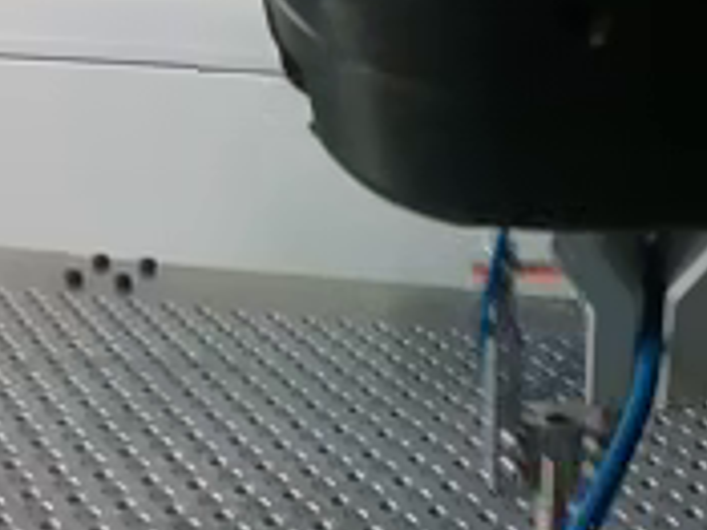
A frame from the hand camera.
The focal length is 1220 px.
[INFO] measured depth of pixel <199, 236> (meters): 1.28
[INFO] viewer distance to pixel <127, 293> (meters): 0.73
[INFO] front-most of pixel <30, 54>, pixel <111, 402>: pixel <111, 402>
